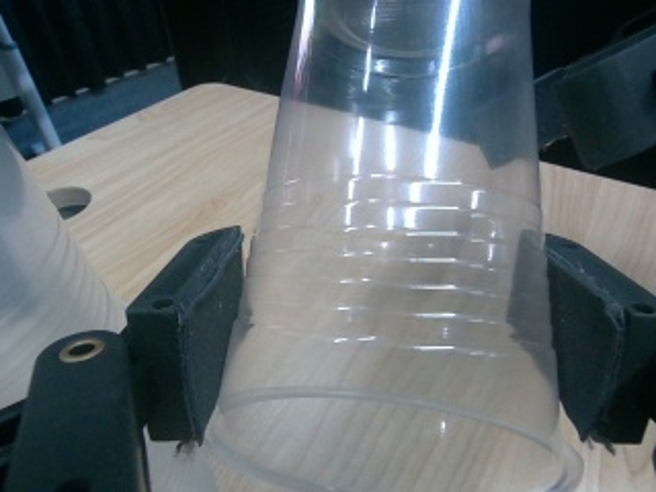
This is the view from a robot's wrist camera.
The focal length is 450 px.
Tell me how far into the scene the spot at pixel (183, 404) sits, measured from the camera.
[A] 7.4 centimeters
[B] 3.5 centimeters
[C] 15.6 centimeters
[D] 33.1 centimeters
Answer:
A
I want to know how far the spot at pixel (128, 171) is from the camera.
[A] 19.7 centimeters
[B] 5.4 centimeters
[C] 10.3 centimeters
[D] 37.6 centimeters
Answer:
D
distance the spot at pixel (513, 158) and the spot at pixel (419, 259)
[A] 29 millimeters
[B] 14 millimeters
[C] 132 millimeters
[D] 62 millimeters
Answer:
A
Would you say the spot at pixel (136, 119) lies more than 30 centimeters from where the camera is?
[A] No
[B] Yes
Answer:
B
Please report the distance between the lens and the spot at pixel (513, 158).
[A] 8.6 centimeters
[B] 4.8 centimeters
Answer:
A
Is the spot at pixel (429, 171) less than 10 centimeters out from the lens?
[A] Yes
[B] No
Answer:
A
